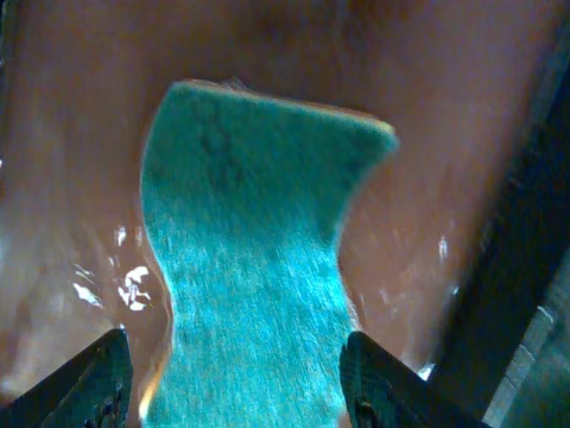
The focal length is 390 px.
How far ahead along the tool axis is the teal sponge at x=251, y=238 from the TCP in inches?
Approx. 1.9 inches.
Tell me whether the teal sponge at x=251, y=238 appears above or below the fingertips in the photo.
In the photo, the teal sponge at x=251, y=238 is above the fingertips.
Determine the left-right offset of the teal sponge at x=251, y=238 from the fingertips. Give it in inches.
Maybe 0.2 inches to the right.
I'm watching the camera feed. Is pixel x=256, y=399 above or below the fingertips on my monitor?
Pixel x=256, y=399 appears below the fingertips in the photo.
